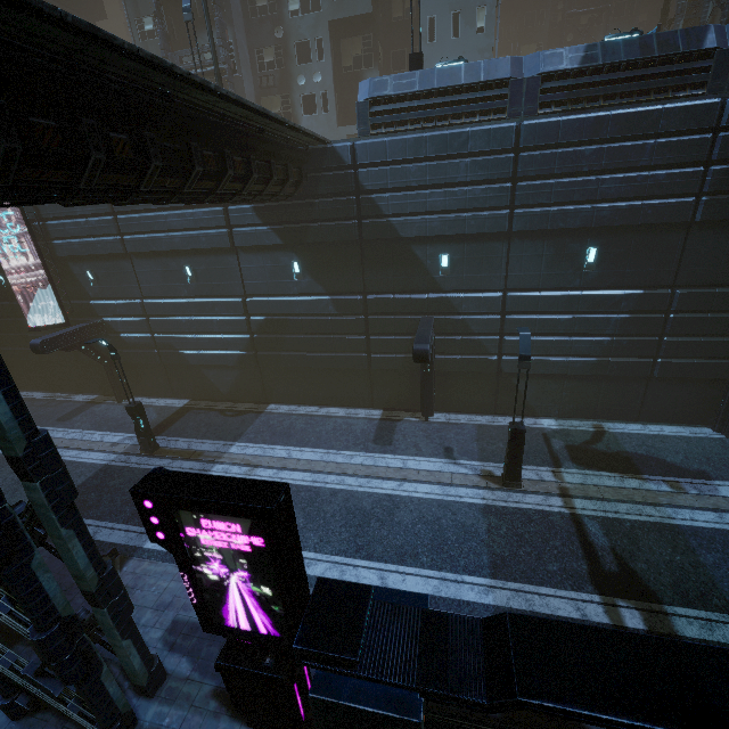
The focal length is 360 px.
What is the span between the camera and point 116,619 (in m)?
7.07

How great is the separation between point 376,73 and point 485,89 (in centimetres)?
1728

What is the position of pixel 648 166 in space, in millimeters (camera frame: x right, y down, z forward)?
(9685, -6735, 12422)

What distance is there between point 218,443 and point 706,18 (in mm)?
38803

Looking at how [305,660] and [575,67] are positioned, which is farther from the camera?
[575,67]

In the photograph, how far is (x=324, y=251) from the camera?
53.0 feet

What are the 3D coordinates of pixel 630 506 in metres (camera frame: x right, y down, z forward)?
(8.74, 4.66, 11.98)

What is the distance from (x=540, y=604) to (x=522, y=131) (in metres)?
14.7

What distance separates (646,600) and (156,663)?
11781mm

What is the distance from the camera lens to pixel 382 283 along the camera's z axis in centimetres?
1617

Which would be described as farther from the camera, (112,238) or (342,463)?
(112,238)

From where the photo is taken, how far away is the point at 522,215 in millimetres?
13773

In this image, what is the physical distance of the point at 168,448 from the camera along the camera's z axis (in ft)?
55.3

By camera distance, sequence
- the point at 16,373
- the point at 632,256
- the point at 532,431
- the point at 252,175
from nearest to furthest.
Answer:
the point at 252,175 < the point at 632,256 < the point at 532,431 < the point at 16,373

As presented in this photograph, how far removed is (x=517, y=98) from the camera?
41.8 feet

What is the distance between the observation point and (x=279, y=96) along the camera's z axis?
2656 centimetres

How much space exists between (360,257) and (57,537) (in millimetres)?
13356

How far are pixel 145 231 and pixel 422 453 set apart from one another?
54.3 ft

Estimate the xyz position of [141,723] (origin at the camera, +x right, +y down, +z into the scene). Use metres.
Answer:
(-4.67, 7.54, 7.65)

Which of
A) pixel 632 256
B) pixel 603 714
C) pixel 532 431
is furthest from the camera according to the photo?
pixel 532 431

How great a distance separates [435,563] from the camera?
34.7ft

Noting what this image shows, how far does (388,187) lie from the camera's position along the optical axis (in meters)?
14.4

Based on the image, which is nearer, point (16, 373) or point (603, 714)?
point (603, 714)
